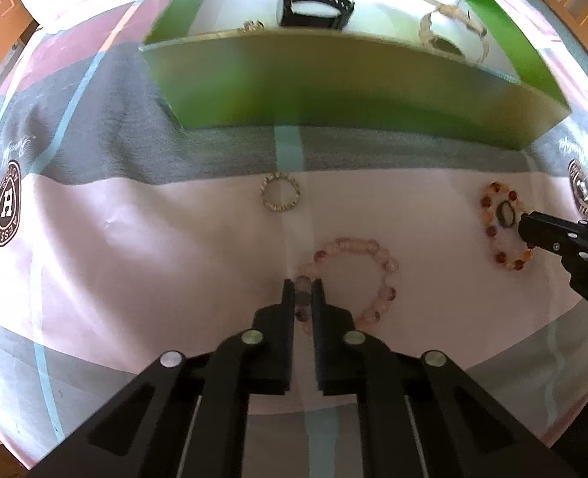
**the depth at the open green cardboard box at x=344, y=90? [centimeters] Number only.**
11.7

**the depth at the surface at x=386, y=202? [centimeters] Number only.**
14.3

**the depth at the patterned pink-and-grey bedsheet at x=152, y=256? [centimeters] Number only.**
13.1

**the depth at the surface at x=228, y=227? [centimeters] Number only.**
13.7

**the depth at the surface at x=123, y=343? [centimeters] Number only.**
12.0

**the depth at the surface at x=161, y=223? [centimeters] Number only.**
13.5

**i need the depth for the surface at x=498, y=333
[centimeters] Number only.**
13.1

